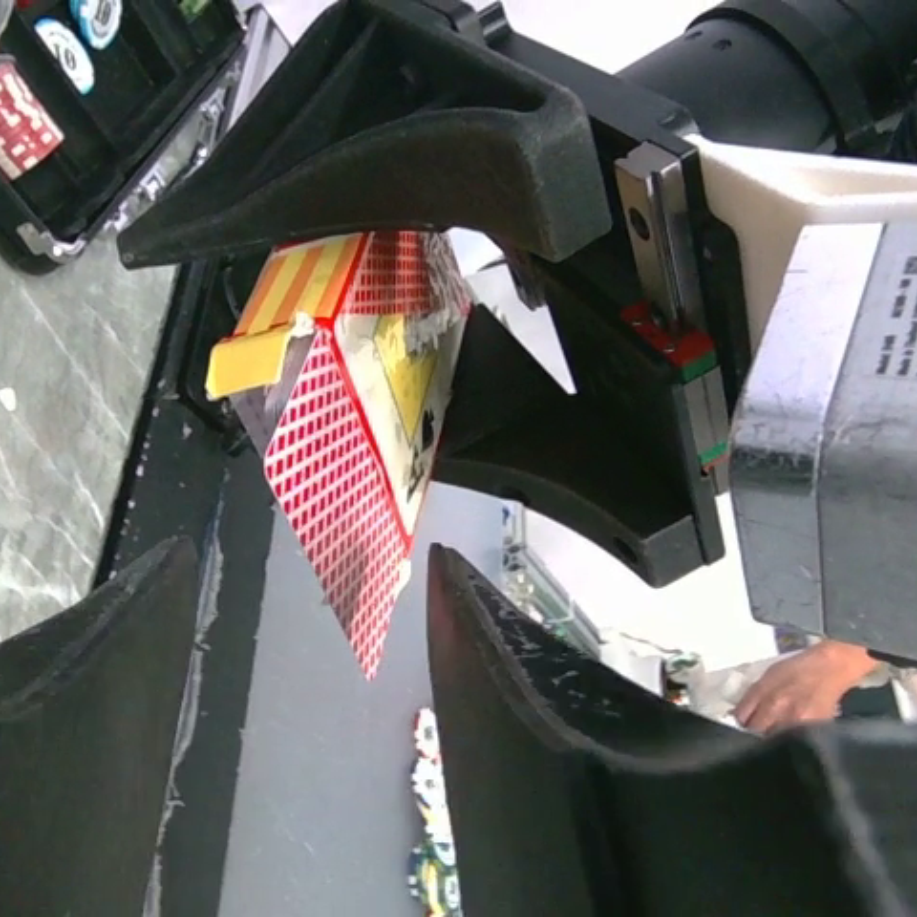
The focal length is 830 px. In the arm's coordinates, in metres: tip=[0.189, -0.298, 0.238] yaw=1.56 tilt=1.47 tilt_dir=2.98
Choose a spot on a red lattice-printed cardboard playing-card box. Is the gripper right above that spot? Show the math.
Red lattice-printed cardboard playing-card box: at (331, 367)
Going straight down, the gripper lands at: (310, 560)
Gap right in the image ≈ -0.017 m (measured parallel to the ground, though from here the point appears right of the landing spot)
Gap up in the image ≈ 0.026 m
Image right, in the arm's axes = (cos(yaw), sin(yaw)) = (cos(1.56), sin(1.56)) = (0.011, 1.000)
Image up, in the arm's axes = (-sin(yaw), cos(yaw)) = (-1.000, 0.011)
Move = gap right × image right + gap up × image up = -0.017 × (0.011, 1.000) + 0.026 × (-1.000, 0.011) = (-0.026, -0.017) m
Goal = tip + move = (0.189, -0.298) + (-0.026, -0.017) = (0.163, -0.315) m
Distance to move = √((-0.026)² + (-0.017)²) = 0.031 m
Lined up (within 0.02 m)? 0.031 ≥ 0.02, so no
